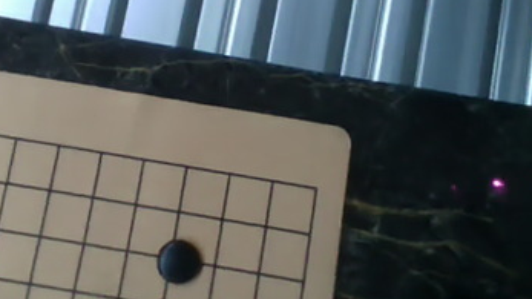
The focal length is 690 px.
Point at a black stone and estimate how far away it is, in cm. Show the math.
Pixel: (178, 262)
Opposite edges: (158, 261), (201, 261)
Size in pixels = 201 − 158 = 43 px
True size ≈ 2.2 cm
Distance = focal length × true size / size in pixels = 690 × 2.2 / 43 = 35.3 cm
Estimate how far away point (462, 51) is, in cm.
36.9
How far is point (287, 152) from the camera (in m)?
0.359
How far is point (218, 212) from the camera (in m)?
0.355
